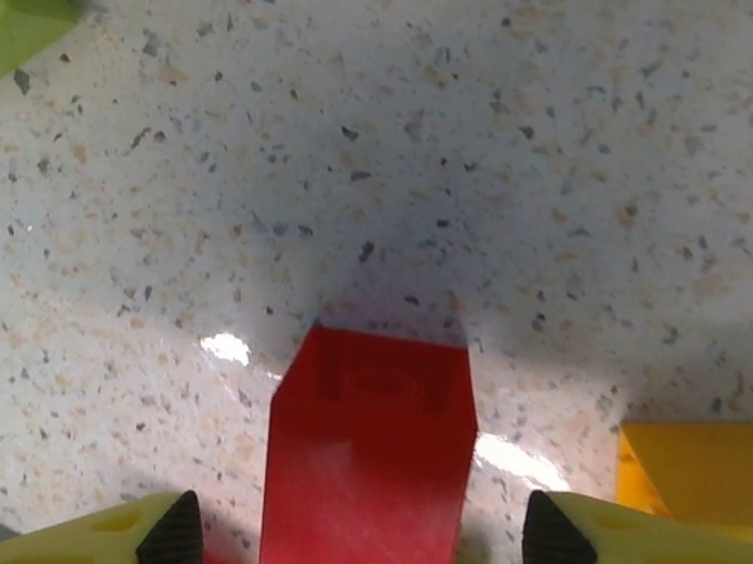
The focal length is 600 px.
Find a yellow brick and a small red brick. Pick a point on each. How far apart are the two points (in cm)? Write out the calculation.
Yellow brick: at (726, 492), depth ≈ 9.5 cm
Small red brick: at (367, 485), depth ≈ 9.3 cm
Difference in the image plane ≈ 5.7 cm
Depth difference = 9.5 − 9.3 = 0.2 cm
Distance = √(difference in the image plane² + depth difference²) = √(5.7² + 0.2²) = 5.7 cm
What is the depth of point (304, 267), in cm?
11.7
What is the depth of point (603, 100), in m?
0.101
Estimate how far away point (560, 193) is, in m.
0.106
